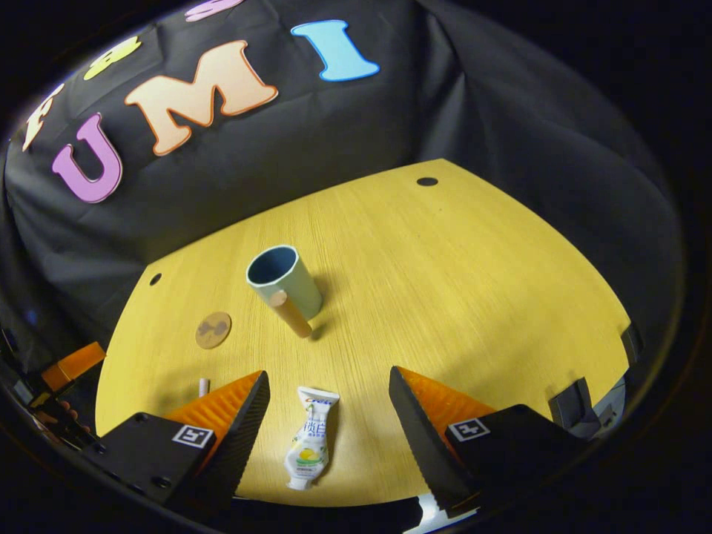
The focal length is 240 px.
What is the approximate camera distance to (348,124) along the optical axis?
0.535 meters

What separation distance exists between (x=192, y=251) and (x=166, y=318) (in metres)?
0.291

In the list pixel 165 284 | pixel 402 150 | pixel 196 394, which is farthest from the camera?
pixel 402 150

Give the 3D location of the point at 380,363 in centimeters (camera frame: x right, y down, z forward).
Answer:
(3.3, 13.0, 26.1)

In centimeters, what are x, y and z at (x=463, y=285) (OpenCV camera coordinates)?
(15.4, 2.9, 31.6)

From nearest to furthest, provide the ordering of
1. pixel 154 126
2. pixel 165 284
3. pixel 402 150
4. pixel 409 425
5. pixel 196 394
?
pixel 409 425
pixel 196 394
pixel 154 126
pixel 165 284
pixel 402 150

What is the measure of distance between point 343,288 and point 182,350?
1.087ft

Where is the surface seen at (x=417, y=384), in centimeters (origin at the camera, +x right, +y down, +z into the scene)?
(3.7, 7.5, 11.8)

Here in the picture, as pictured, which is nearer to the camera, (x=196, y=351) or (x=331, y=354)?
(x=331, y=354)

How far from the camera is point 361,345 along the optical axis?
0.286 m

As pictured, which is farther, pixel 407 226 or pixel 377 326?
pixel 407 226

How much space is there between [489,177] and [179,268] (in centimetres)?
108.0

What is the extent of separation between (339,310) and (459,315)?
16.8 centimetres

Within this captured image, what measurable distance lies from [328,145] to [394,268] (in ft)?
1.444

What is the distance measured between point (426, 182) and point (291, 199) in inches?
15.10

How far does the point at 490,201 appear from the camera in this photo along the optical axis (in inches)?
17.65

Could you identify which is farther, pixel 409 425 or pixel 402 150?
pixel 402 150

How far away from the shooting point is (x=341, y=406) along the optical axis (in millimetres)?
228

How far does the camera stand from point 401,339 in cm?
28.0

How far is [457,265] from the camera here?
345 mm

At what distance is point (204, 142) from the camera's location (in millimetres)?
431

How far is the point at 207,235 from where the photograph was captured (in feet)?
2.102

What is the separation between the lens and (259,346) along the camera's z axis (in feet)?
1.035
